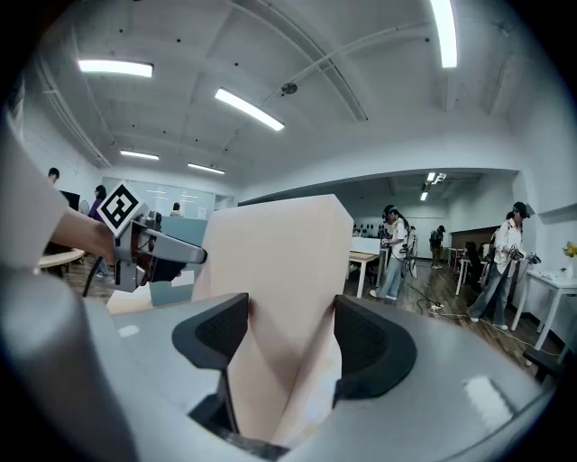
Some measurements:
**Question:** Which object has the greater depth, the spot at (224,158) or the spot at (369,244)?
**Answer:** the spot at (224,158)

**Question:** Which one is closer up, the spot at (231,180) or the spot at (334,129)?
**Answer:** the spot at (334,129)

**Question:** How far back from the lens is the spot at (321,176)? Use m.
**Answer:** 2.82 metres

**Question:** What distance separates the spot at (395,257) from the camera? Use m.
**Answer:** 1.79 metres

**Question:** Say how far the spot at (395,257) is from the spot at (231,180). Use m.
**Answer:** 6.01 metres

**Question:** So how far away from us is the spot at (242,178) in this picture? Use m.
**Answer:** 5.50 metres

